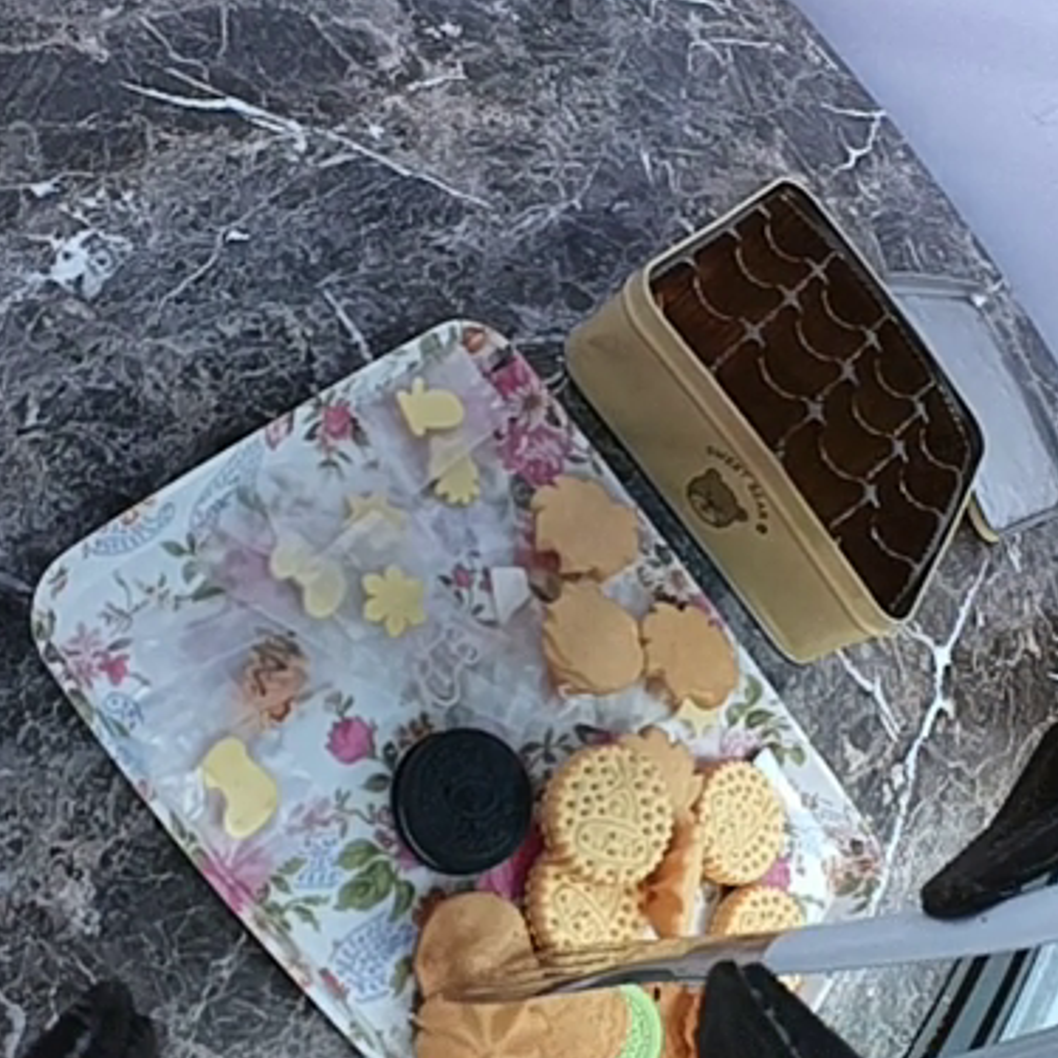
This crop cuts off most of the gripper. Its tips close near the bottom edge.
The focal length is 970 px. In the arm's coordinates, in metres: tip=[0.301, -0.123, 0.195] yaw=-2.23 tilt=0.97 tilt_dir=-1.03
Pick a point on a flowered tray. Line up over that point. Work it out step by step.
Flowered tray: pixel (173, 641)
Spot straight below the gripper: (128, 974)
Offset right in the picture ≈ 0.005 m
Offset up in the picture ≈ 0.095 m
Picture right, in the arm's axes = (cos(yaw), sin(yaw)) = (cos(-2.23), sin(-2.23)) = (-0.612, -0.790)
Picture up, in the arm's axes = (-sin(yaw), cos(yaw)) = (0.790, -0.612)
Move = offset right * picture right + offset up * picture up = 0.005 * (-0.612, -0.790) + 0.095 * (0.790, -0.612) = (0.072, -0.062) m
Goal = tip + move = (0.301, -0.123) + (0.072, -0.062) = (0.373, -0.185) m
Distance to move = sqrt(0.072^2 + (-0.062)^2) = 0.095 m
Lined up before moving (within 0.02 m)? 0.095 >= 0.02, so no
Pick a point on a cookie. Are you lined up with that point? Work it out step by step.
Cookie: pixel (737, 805)
Spot straight below the gripper: (128, 974)
Offset right in the picture ≈ 0.215 m
Offset up in the picture ≈ 0.056 m
Picture right, in the arm's axes = (cos(yaw), sin(yaw)) = (cos(-2.23), sin(-2.23)) = (-0.612, -0.790)
Picture up, in the arm's axes = (-sin(yaw), cos(yaw)) = (0.790, -0.612)
Move = offset right * picture right + offset up * picture up = 0.215 * (-0.612, -0.790) + 0.056 * (0.790, -0.612) = (-0.087, -0.204) m
Goal = tip + move = (0.301, -0.123) + (-0.087, -0.204) = (0.214, -0.327) m
Distance to move = sqrt((-0.087)^2 + (-0.204)^2) = 0.222 m
Lined up (within 0.02 m)? 0.222 >= 0.02, so no
